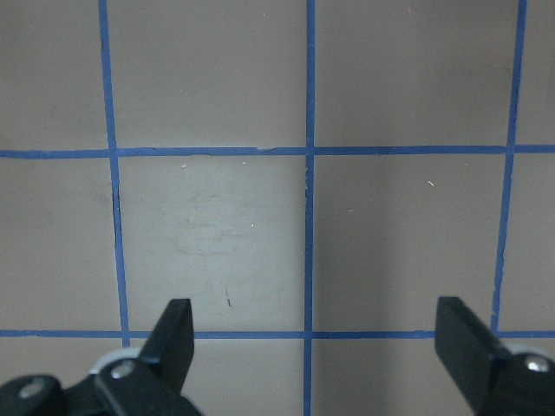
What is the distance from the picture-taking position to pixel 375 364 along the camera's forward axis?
536 mm

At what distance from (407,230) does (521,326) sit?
0.20 metres

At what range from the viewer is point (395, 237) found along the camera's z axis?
1.662ft

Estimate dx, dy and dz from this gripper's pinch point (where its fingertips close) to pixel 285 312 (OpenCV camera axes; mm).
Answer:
(-10, 98, 367)

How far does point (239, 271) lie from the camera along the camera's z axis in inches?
20.39

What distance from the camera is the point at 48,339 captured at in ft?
1.76

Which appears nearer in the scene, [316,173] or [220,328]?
[316,173]

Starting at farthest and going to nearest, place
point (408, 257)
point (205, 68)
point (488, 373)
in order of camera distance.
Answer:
point (408, 257) → point (205, 68) → point (488, 373)

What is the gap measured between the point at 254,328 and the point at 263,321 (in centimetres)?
1.5

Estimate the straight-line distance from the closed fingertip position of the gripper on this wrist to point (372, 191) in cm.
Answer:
35.6

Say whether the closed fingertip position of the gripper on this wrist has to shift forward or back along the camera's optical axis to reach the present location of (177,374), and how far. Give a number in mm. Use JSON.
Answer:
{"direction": "back", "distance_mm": 35}

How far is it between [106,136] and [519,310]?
0.56m

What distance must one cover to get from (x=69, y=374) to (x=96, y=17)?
18.07 inches

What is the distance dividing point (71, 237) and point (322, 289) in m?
0.33

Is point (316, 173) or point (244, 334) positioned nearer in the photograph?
point (316, 173)

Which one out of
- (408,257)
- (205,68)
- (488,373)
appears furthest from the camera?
(408,257)

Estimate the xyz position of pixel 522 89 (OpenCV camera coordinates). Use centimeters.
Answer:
(27.9, -13.8, 47.4)

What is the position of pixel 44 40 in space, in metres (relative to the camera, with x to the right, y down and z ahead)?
(-0.281, -0.195, 0.473)

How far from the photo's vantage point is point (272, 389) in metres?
0.54

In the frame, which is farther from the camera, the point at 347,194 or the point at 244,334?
the point at 244,334

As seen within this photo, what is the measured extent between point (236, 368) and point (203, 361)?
45 mm

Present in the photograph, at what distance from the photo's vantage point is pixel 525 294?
51.8 cm

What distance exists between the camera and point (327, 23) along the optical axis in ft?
1.52

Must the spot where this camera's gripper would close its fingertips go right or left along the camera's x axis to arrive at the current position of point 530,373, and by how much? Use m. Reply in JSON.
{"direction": "right", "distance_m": 0.046}

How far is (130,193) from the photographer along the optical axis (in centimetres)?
50.3

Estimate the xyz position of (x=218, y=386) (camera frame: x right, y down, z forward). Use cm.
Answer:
(-9.0, 24.3, 54.5)

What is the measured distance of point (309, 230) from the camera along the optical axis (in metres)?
0.51
